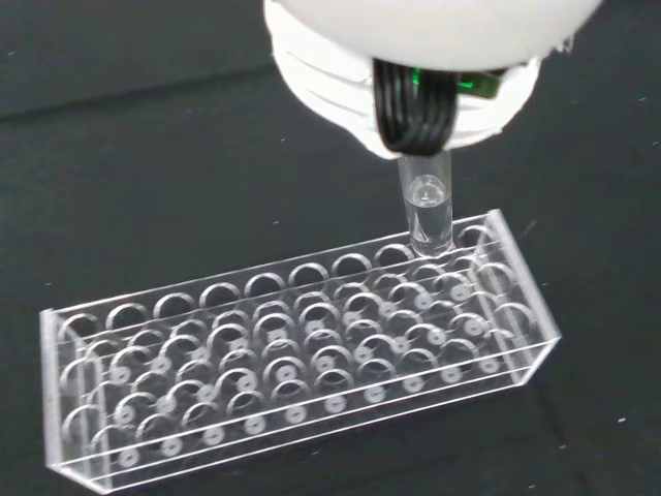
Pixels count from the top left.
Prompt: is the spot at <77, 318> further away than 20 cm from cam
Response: yes

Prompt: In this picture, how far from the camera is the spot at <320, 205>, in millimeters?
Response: 447 mm

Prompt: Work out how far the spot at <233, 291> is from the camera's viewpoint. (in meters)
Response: 0.410 m

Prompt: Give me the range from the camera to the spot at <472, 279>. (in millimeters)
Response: 413 mm

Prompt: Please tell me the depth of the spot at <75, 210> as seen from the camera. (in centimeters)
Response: 44.3 cm

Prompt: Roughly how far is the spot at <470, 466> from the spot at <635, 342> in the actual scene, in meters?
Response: 0.134 m

